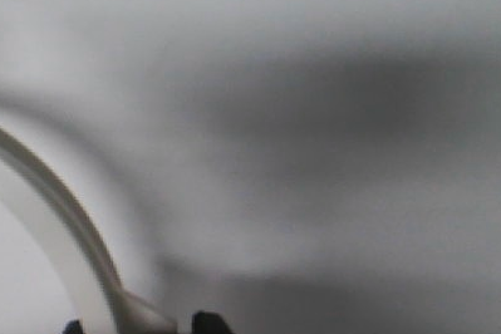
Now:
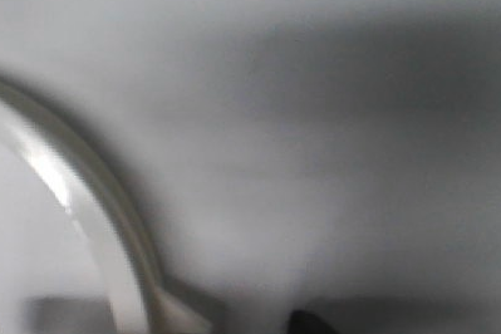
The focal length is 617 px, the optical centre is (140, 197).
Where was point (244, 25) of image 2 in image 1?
[146, 47]
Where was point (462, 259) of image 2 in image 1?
[306, 240]
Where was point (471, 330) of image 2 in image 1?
[311, 296]
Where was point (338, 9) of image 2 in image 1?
[218, 39]
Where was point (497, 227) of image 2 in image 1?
[333, 216]
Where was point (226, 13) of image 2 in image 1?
[132, 36]
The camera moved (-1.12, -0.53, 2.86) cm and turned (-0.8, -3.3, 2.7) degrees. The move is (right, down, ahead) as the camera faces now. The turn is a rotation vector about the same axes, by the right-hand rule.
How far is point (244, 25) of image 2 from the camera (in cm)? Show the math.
Match in image 1: (146, 47)
Lens distortion: small
Without the rotation = (146, 47) rotated by (0.8, 3.3, -2.7) degrees = (174, 37)
Disparity in x = 174 - 244 = -70 px
Pixels from centre = 174 - 140 = 34 px
Depth = (focal length × move right - pixels from centre × move ahead) / disparity = (617 × (-1.12) - 34 × 2.86) / (-70) = (-691.04 - 97.24) / (-70) = -788.28 / (-70) = 11.3 cm
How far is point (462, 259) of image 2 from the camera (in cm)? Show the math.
Match in image 1: (306, 240)
Lens distortion: small
Without the rotation = (306, 240) rotated by (0.8, 3.3, -2.7) degrees = (346, 223)
Disparity in x = 346 - 462 = -116 px
Pixels from centre = 346 - 140 = 206 px
Depth = (focal length × move right - pixels from centre × move ahead) / disparity = (617 × (-1.12) - 206 × 2.86) / (-116) = (-691.04 - 589.16) / (-116) = -1280.2 / (-116) = 11.0 cm
